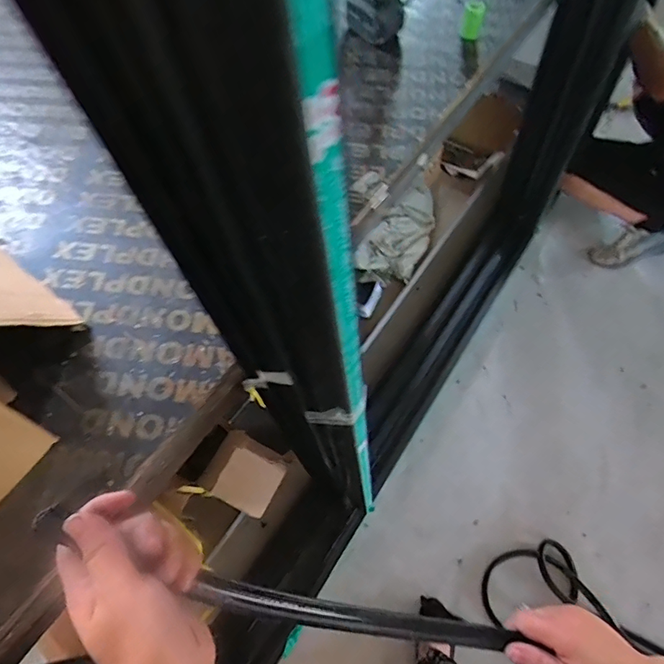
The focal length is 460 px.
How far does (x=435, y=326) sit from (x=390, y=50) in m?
0.93

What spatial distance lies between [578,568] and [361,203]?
116.0 centimetres

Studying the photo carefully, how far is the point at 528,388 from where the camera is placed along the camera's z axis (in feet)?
4.74

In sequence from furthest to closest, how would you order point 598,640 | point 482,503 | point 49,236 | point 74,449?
point 482,503 > point 49,236 > point 74,449 > point 598,640

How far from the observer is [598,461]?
53.47 inches

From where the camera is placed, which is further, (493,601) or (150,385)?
(493,601)

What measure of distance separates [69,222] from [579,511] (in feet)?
4.78

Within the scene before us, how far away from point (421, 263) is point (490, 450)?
2.113 feet

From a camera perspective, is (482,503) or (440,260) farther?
(440,260)

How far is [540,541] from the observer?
50.36 inches

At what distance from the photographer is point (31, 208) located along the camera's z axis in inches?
30.41

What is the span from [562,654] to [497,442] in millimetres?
1007

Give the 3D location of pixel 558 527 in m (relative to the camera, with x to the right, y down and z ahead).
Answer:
(0.642, 0.554, 1.293)

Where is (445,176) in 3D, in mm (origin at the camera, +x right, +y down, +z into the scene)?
(428, -586, 1721)

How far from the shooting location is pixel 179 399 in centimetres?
62.0

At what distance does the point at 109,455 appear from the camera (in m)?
0.58

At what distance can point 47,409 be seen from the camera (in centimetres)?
60.8

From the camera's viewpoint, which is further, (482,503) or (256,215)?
(482,503)

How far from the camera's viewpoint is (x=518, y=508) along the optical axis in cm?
132.4

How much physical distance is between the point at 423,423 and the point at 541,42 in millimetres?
1186

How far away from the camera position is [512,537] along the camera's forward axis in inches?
50.92

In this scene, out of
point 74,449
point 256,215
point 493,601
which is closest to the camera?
point 256,215

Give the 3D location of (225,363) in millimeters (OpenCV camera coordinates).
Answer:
(-151, 44, 644)
